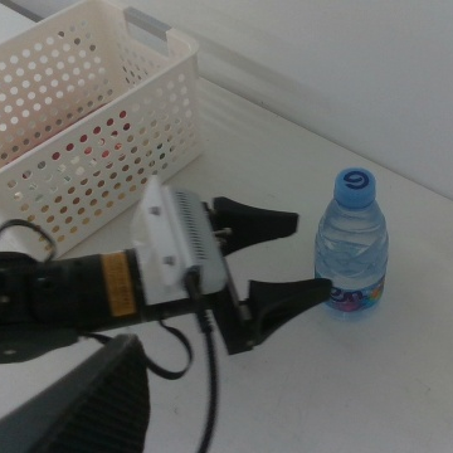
Q1. closest to cam between the bottle and the dustbin?
A1. bottle

Q2. Would a 80 mm slot accommodate the bottle widthwise?
A2. Yes

